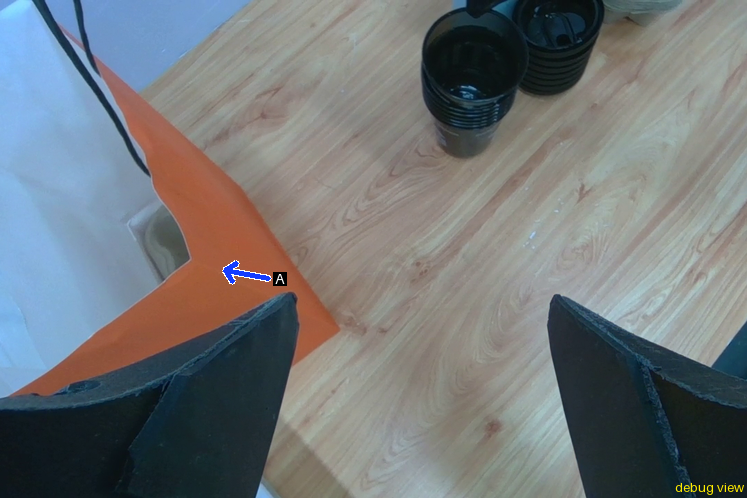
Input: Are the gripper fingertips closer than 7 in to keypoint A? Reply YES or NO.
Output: YES
